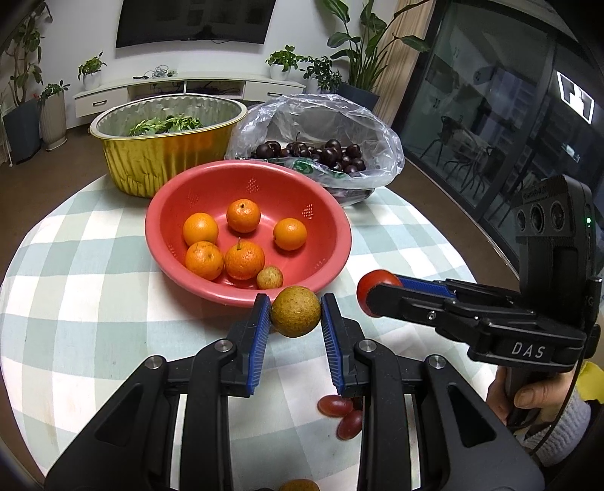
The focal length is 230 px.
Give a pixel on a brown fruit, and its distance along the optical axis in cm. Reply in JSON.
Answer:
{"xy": [295, 311], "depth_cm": 10.9}

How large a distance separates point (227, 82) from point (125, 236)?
2064mm

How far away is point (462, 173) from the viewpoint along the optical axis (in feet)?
6.793

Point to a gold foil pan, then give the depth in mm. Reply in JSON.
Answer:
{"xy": [159, 155], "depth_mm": 223}

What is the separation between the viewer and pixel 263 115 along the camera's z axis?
29.3 centimetres

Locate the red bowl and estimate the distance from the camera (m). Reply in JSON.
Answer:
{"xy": [325, 212], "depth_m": 0.254}

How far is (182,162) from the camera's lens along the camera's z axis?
0.248 meters

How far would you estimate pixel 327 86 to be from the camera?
5.772 feet

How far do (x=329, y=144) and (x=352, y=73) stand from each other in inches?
81.94

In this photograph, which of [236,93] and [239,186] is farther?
[236,93]

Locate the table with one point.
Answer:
(83, 302)

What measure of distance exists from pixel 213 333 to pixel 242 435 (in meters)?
0.091

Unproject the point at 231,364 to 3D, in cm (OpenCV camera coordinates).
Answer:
(-2.3, 4.4, 7.4)

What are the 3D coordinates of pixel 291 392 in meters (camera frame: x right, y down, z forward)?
(-0.003, 0.121, 0.159)

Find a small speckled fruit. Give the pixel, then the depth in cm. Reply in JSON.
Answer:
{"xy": [269, 278], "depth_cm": 20.6}

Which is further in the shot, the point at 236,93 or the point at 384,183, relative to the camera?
the point at 236,93

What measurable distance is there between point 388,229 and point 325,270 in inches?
8.44

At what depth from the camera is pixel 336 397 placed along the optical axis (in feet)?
0.497

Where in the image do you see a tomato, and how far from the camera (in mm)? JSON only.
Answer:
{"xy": [374, 283], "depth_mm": 133}

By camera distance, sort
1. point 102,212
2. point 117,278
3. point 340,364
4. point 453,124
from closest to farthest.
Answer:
point 340,364 < point 117,278 < point 102,212 < point 453,124

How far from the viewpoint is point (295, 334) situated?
0.113 meters

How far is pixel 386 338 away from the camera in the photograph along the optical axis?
0.698 ft

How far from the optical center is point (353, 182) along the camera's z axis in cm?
29.6
